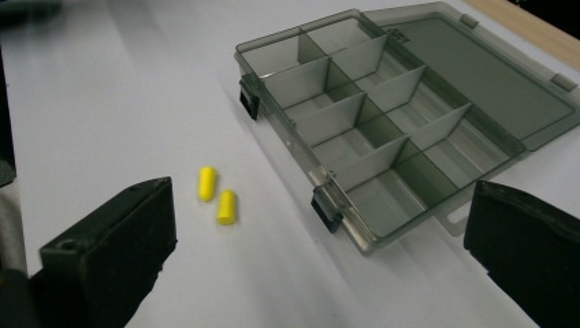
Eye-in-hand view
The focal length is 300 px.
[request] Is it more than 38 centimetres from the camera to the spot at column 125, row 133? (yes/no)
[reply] no
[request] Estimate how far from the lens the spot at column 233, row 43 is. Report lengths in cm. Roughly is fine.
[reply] The camera is 33 centimetres from the spot at column 233, row 43.
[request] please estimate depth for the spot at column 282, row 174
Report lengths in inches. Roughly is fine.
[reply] That's 9 inches.
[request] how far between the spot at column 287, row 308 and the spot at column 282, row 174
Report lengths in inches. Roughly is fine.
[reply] Approximately 4 inches.
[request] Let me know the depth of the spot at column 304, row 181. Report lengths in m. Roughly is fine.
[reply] 0.23 metres or so.
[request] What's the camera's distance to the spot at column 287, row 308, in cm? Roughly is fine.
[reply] 18 centimetres, roughly.
